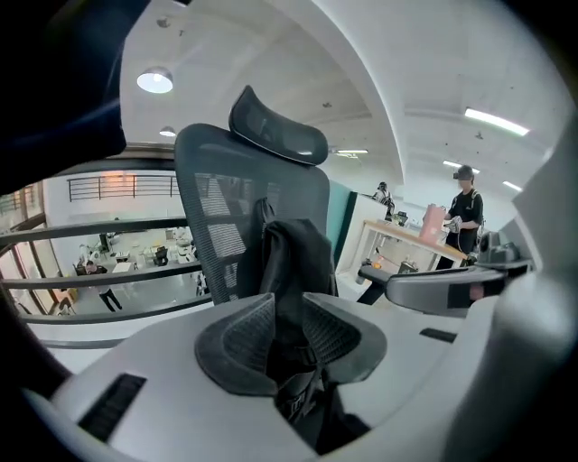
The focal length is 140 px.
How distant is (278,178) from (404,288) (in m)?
0.353

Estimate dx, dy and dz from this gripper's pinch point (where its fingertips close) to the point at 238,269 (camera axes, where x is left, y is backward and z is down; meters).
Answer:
(0.110, -0.162, 0.032)

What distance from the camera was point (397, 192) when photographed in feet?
13.096

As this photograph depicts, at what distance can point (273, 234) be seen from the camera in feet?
0.812

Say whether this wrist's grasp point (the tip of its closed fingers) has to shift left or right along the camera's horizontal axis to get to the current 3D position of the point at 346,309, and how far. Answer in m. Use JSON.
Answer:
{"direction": "right", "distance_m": 0.029}

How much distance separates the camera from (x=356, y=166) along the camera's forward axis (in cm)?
477.1

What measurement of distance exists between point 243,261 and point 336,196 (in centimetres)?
73.0

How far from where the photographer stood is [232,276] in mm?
260

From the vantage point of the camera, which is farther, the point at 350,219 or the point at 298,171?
the point at 350,219

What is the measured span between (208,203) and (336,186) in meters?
0.735

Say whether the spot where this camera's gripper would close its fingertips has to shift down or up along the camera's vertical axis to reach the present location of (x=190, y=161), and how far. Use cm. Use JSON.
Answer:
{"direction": "up", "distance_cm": 16.8}

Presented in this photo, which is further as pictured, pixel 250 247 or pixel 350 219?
pixel 350 219

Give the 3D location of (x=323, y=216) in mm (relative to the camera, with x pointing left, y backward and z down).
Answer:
(-143, -521, -51)

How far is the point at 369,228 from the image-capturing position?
47.81 inches

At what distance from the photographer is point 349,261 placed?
1.259 metres

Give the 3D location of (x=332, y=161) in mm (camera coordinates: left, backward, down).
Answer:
(-2002, -5459, -2998)

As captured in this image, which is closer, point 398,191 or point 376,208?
point 376,208

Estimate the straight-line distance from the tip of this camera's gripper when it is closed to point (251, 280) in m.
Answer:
0.211

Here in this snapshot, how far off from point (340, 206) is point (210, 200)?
85.8 cm

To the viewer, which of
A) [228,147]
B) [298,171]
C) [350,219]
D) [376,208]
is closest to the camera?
[228,147]

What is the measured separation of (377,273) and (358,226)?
0.790 meters

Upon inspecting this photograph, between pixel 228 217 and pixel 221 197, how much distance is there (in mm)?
44

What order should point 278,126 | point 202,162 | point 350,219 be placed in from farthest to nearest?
point 350,219 → point 278,126 → point 202,162

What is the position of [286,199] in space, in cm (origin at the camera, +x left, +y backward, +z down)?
(0.1, -38.8, -8.5)

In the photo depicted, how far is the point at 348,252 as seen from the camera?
1150mm

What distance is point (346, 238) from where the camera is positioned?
1.031 m

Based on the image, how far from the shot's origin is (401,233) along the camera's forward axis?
1013mm
